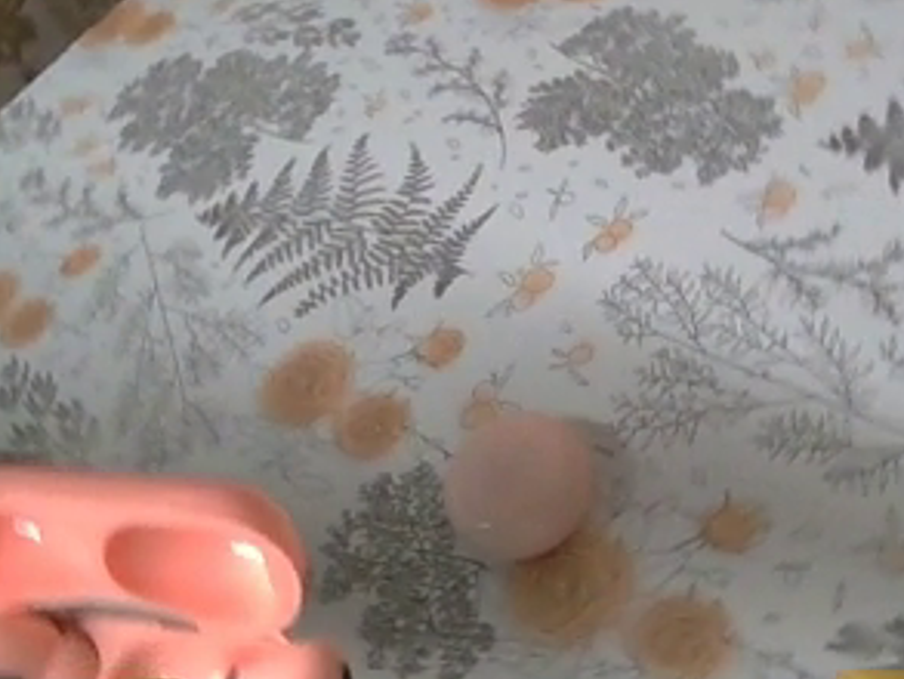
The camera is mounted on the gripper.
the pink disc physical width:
4.9 centimeters
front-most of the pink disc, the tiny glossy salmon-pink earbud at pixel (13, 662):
the tiny glossy salmon-pink earbud
